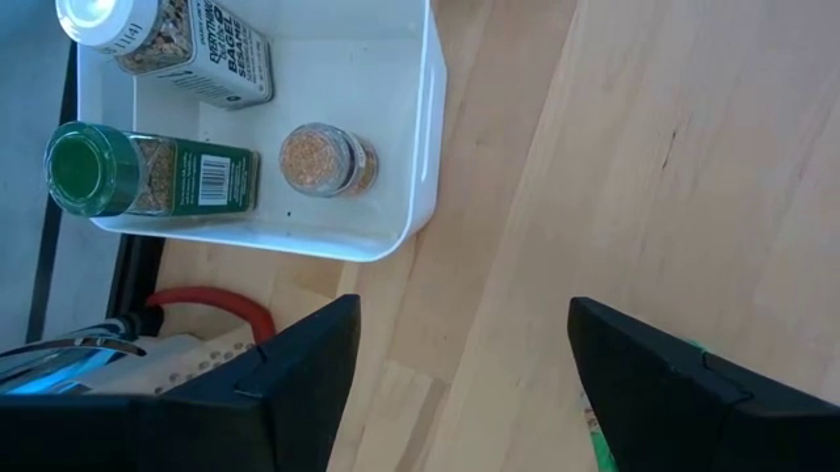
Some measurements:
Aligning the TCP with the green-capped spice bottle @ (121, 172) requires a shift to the left.
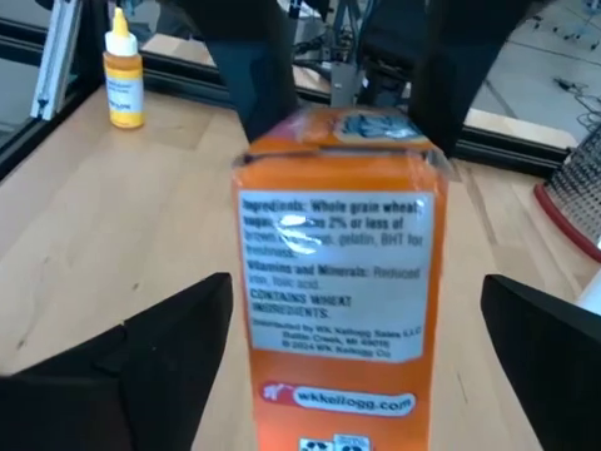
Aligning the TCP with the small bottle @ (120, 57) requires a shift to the left.
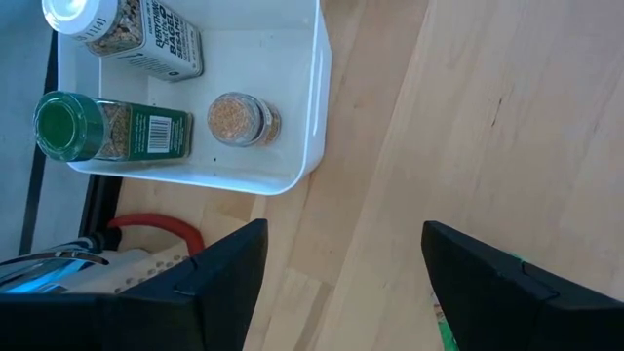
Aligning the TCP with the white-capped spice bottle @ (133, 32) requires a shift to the left.
